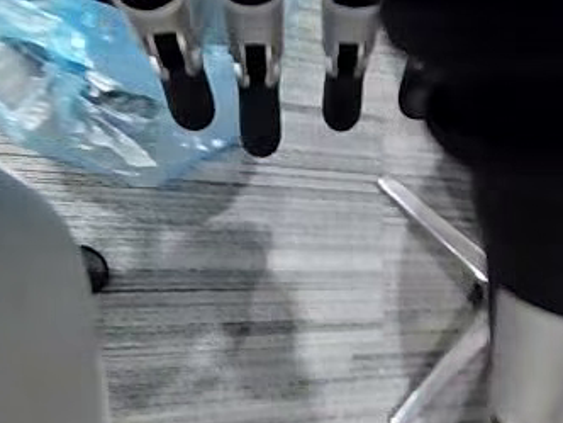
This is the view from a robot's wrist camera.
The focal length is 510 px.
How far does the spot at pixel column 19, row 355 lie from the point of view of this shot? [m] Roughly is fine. Approximately 0.16 metres.
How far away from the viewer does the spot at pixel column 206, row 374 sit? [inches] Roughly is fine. Approximately 23 inches.
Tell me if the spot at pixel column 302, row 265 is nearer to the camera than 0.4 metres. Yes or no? No.
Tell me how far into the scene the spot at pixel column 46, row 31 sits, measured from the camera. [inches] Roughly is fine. Approximately 12 inches.
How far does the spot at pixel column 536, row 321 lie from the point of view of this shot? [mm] Approximately 61 millimetres.
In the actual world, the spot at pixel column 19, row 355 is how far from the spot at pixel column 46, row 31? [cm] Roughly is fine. Approximately 21 centimetres.
